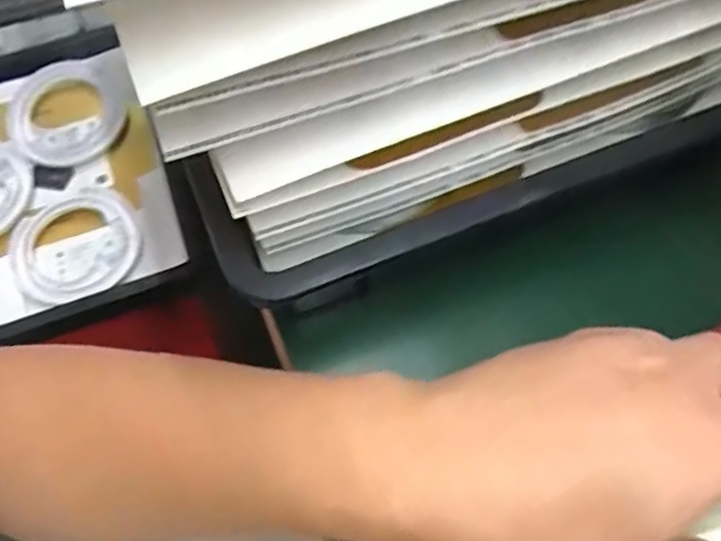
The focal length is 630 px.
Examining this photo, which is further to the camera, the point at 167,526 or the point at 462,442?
the point at 167,526

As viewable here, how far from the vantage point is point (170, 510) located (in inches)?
9.96

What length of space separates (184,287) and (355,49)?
1.428ft

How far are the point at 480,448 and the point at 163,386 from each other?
0.128 metres

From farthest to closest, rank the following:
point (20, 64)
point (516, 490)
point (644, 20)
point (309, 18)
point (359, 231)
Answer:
point (20, 64) → point (359, 231) → point (644, 20) → point (309, 18) → point (516, 490)

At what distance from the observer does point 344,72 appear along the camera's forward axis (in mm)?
244

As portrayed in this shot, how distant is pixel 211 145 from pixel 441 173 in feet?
0.406

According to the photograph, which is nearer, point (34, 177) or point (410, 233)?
point (410, 233)

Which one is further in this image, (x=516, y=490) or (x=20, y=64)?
(x=20, y=64)

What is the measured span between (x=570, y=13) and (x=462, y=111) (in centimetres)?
5.7

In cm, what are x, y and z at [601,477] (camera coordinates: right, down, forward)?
(7.2, 6.2, 19.3)

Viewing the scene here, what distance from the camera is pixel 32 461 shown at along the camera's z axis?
10.30 inches

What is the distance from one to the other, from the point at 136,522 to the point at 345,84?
20.1cm

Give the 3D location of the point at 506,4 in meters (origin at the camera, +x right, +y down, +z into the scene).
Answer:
(0.055, -0.101, 0.244)

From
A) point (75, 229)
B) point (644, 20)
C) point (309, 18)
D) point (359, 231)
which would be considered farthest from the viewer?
point (75, 229)

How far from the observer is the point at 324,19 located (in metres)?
0.246

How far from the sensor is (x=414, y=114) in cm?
27.3

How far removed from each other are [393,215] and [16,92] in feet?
2.031

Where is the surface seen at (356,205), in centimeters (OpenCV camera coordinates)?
(-0.2, -3.2, 31.5)

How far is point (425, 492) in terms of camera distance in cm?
19.0

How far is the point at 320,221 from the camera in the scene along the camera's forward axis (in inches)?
12.39

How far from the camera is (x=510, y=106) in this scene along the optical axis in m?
0.295

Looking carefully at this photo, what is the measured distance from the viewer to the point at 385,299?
1.327 feet
